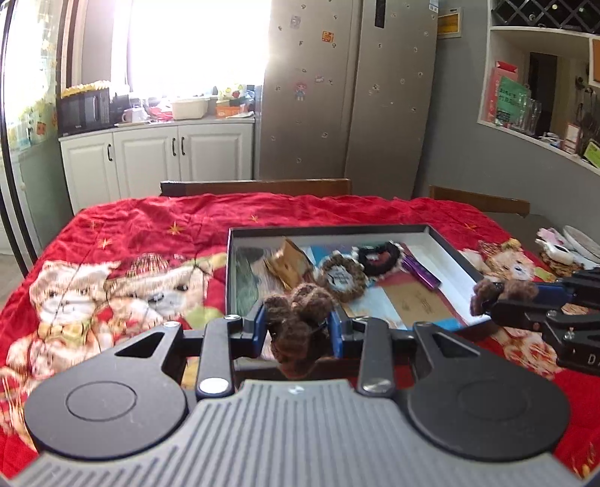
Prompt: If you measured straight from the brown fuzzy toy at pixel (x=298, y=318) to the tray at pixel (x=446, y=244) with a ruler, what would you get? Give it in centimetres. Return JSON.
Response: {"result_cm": 34.5}

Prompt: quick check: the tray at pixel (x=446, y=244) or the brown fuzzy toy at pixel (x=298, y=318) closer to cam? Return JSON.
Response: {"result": "brown fuzzy toy"}

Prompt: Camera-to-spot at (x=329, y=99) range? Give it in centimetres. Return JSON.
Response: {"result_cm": 123.2}

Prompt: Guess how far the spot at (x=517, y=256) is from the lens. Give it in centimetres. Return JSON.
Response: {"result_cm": 43.8}

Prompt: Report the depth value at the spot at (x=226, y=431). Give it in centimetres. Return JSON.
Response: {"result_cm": 4.3}

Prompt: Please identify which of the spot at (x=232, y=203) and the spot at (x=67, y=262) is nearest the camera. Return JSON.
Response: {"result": "spot at (x=67, y=262)"}

